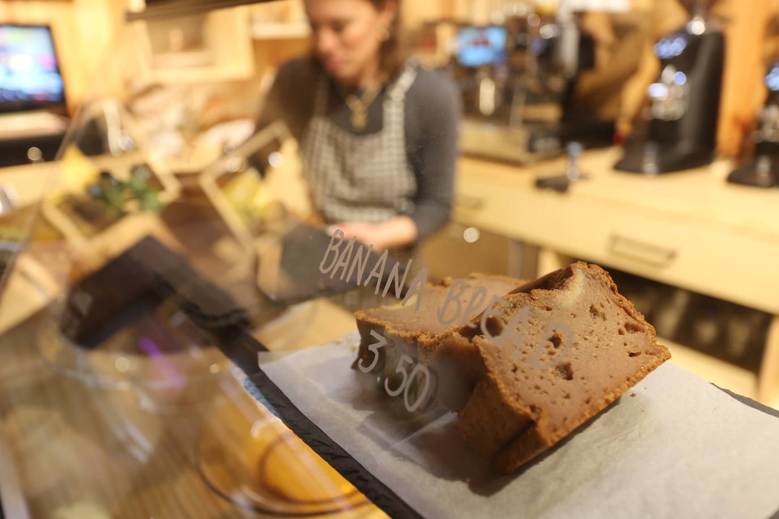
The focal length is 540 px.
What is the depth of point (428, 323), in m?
0.424
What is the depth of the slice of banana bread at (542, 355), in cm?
37.5
